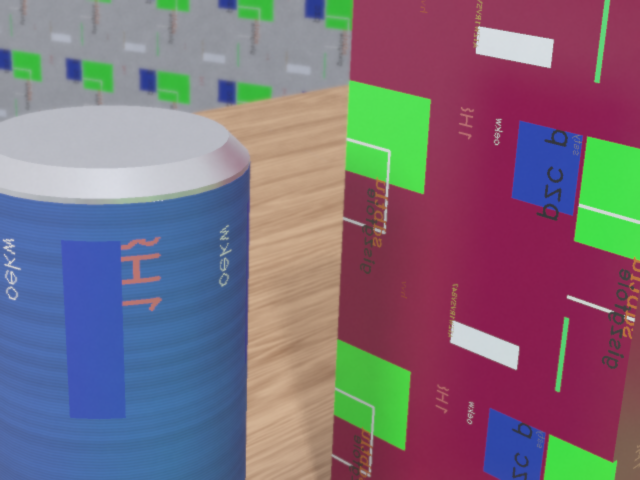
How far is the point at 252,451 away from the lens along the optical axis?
13.84 inches

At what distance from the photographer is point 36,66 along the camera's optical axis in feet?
10.316

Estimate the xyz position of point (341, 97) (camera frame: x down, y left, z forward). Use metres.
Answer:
(-0.109, -0.016, 0.832)

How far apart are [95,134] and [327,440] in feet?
0.606

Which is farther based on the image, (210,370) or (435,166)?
(435,166)

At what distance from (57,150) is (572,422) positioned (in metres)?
0.128

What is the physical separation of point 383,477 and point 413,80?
108 mm

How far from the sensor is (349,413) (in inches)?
11.56

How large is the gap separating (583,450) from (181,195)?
0.373 feet

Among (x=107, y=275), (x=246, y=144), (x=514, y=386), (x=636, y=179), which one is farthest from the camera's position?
(x=246, y=144)

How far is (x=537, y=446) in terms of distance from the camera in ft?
0.822

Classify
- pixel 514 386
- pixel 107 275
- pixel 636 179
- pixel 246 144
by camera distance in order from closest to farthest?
pixel 107 275
pixel 636 179
pixel 514 386
pixel 246 144

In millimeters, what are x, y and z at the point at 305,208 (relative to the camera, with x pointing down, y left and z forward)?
(-17, 8, 582)

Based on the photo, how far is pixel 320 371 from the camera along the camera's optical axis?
0.406 meters

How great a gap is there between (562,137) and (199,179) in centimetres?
8.2

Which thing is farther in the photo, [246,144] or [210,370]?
[246,144]

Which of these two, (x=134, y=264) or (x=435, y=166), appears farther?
(x=435, y=166)

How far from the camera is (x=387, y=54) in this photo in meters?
0.255

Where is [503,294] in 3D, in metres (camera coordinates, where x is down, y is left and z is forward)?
(0.012, -0.042, 0.247)

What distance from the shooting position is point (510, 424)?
0.255 metres

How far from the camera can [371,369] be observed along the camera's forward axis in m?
0.284

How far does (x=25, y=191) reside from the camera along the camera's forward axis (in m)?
0.181

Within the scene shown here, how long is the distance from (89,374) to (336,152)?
19.87 inches
